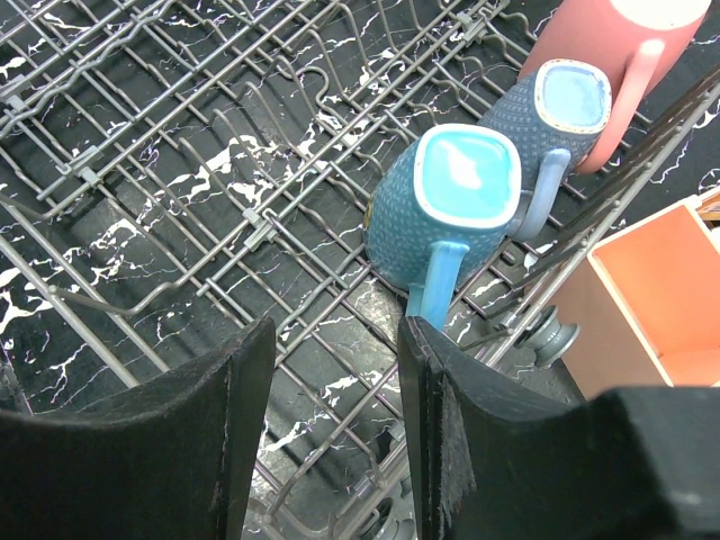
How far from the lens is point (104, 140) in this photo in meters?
0.326

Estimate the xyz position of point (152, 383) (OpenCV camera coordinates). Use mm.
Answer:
(-41, 22, 87)

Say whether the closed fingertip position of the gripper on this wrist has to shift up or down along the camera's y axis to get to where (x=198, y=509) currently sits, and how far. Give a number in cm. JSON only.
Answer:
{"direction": "down", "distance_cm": 2.3}

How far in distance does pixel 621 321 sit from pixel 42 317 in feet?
1.144

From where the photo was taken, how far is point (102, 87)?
1.101 ft

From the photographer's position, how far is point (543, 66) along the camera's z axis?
0.234 meters

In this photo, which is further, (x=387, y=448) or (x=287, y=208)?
(x=287, y=208)

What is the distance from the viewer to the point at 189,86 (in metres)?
0.338

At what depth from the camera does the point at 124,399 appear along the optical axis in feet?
0.254

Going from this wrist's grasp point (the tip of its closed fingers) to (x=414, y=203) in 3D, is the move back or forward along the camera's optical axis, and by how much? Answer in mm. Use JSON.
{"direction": "forward", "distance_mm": 55}

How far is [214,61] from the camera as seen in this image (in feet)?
1.127

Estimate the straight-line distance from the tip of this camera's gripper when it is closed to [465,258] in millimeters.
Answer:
96

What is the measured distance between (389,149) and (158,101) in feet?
0.577

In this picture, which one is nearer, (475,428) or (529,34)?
(475,428)

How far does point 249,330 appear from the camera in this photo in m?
0.126

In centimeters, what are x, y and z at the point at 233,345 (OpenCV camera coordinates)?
(-3.2, 1.8, 11.0)

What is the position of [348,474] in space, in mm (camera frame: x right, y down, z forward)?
(-8, 123, 272)

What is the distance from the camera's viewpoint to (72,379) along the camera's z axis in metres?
0.283

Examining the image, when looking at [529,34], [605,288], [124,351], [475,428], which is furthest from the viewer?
[529,34]

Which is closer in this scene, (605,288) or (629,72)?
(605,288)

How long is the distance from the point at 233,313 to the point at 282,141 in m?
0.132

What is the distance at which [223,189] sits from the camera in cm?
30.8

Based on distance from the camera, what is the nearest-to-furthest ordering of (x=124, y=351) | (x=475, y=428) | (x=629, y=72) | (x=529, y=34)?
(x=475, y=428)
(x=629, y=72)
(x=124, y=351)
(x=529, y=34)

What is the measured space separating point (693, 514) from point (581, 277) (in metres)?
0.219

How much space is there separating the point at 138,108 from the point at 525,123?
27.8 cm

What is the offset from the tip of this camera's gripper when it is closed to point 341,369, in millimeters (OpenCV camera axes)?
(-5, 45, 139)

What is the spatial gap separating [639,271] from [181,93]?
344 mm
